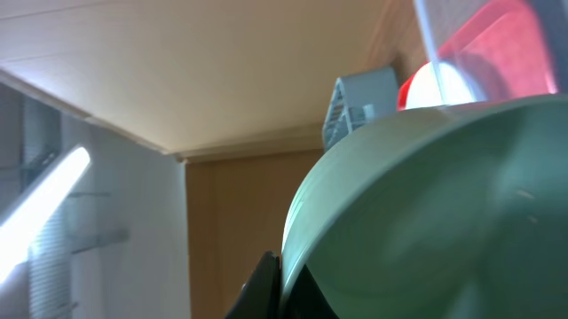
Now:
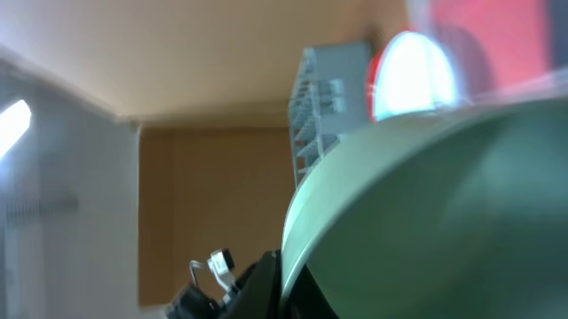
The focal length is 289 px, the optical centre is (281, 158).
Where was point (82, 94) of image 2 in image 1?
[137, 137]
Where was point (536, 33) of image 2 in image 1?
[541, 57]
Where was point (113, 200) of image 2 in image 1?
[160, 232]
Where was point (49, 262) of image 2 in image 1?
[106, 294]
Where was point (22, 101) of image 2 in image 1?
[82, 148]
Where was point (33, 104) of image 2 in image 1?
[90, 148]
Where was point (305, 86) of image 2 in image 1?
[338, 110]
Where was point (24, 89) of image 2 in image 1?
[82, 136]
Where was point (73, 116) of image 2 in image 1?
[123, 156]
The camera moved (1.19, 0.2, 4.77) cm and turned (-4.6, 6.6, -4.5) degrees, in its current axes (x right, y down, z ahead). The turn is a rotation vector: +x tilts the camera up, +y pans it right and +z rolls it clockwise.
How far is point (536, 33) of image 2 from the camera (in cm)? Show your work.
In image 1: (541, 57)
Lens distortion: small
With the camera's turn undone = (541, 57) rotated by (4.6, -6.6, 4.5) degrees = (499, 59)
Shift in x = 499 - 536 = -37 px
Pixels from centre = 499 - 281 = 218 px
Depth = (focal length * move right - pixels from centre * move ahead) / shift = (289 * 1.19 - 218 * 4.77) / (-37) = (343.91 - 1039.86) / (-37) = -695.95 / (-37) = 18.8 cm
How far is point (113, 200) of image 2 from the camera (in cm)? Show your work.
In image 1: (160, 232)
Lens distortion: small
With the camera's turn undone = (160, 232) rotated by (4.6, -6.6, 4.5) degrees = (116, 200)
Shift in x = 116 - 113 = 3 px, too small to triangulate
Estimated depth ~ 254.1 cm
